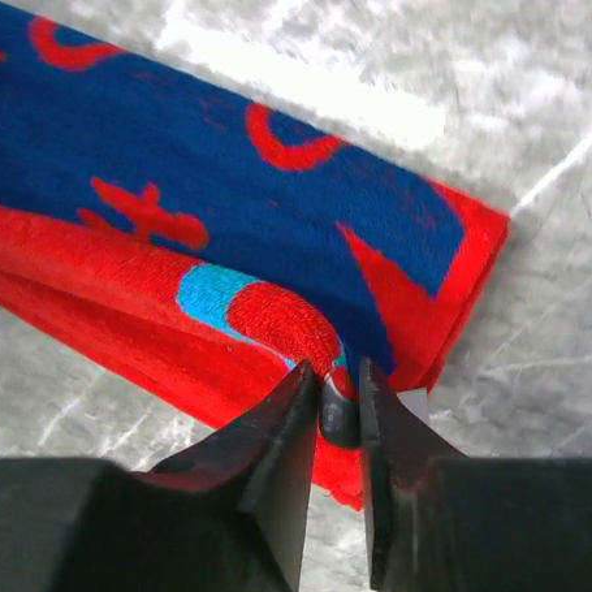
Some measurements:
Operator: Is the towel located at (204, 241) leftward or rightward of the gripper?
Robot: left
Operator: Distance from the jaw tips to the towel along the approach axis? In inches, please.
Robot: 2.5 inches
